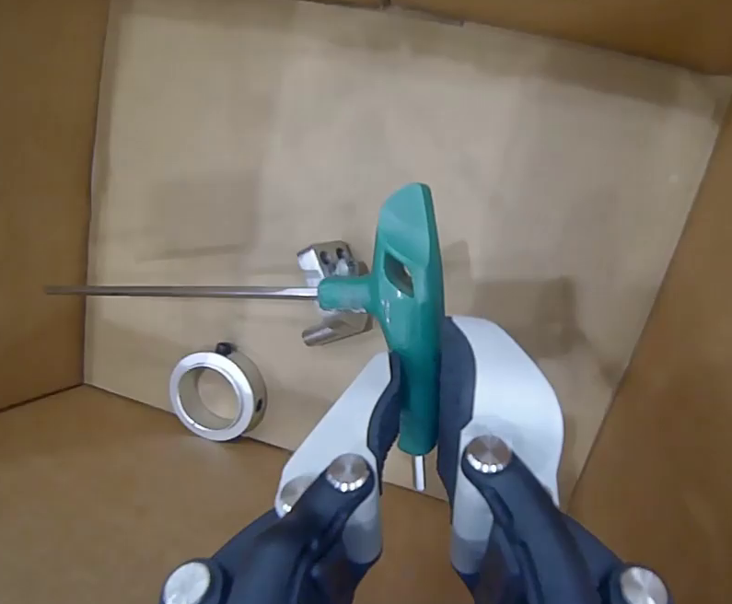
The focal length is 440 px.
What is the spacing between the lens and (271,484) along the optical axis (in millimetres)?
214

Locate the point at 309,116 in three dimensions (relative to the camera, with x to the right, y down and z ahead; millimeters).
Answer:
(-27, -85, 216)

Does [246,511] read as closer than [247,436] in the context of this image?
Yes

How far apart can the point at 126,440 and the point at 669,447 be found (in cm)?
24.4

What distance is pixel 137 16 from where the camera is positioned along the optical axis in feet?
0.772

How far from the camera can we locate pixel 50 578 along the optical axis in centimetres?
14.5

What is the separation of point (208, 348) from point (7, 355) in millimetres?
90

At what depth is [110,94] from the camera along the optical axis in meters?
0.244

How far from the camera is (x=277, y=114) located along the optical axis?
0.723ft

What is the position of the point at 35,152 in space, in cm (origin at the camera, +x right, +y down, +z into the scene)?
(-15.0, -6.7, 22.0)

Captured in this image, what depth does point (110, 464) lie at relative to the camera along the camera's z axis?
208 mm

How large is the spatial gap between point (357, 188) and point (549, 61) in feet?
0.322

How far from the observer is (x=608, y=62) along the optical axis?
0.575 feet

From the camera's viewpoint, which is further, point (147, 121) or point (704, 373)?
point (147, 121)

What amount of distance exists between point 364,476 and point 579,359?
145 mm

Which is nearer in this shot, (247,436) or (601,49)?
(601,49)

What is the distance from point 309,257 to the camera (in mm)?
201
